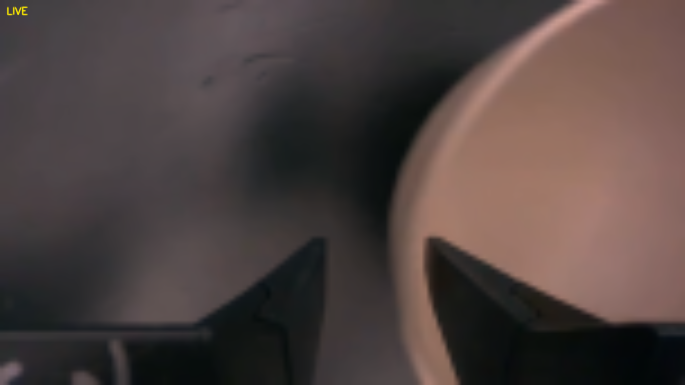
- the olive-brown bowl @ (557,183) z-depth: 17.3 centimetres
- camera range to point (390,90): 15.1 centimetres
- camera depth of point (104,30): 12.6 centimetres
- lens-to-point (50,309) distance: 15.1 centimetres
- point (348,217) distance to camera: 16.4 centimetres
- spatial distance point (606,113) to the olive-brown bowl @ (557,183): 3.9 centimetres
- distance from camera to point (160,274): 15.5 centimetres
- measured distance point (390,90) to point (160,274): 13.1 centimetres
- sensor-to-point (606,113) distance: 16.4 centimetres
